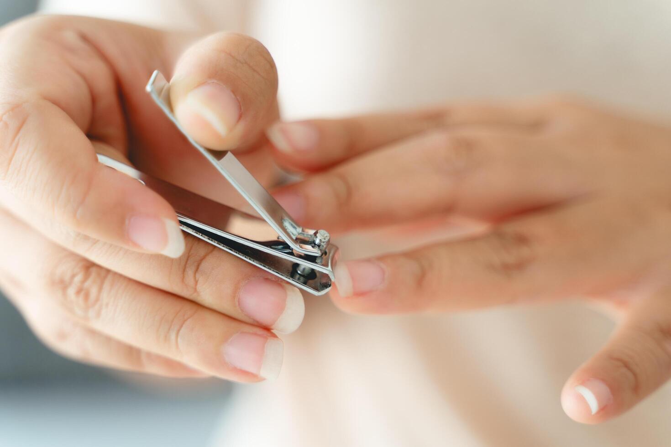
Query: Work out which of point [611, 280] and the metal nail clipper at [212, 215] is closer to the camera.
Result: the metal nail clipper at [212, 215]
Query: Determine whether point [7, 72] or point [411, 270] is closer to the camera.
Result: point [7, 72]
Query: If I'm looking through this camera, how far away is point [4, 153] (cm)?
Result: 15.7 centimetres
